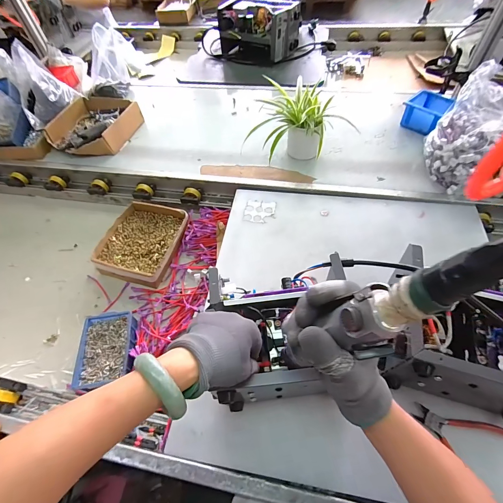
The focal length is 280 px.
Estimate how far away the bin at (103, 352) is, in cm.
58.1
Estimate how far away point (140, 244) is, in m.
0.722
